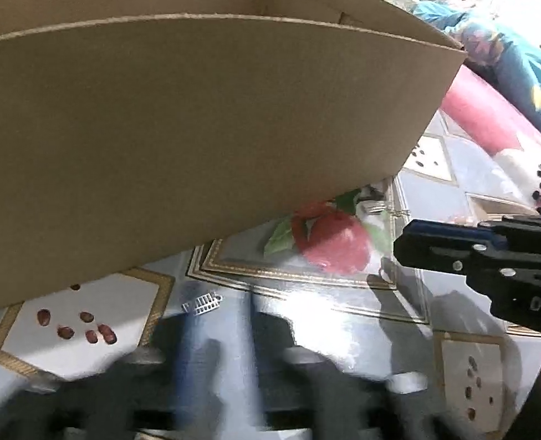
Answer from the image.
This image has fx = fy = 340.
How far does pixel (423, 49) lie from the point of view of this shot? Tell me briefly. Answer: The range from the camera to pixel (423, 49) is 140 mm.
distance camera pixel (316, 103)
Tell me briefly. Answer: The distance from the camera to pixel (316, 103) is 127 mm.
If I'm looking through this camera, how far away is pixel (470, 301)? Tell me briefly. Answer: Along the camera's viewing axis, pixel (470, 301) is 190 mm out.
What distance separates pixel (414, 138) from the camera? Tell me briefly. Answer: Pixel (414, 138) has a depth from the camera of 222 mm.
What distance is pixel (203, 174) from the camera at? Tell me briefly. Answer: In this image, the depth of pixel (203, 174) is roughly 122 mm.
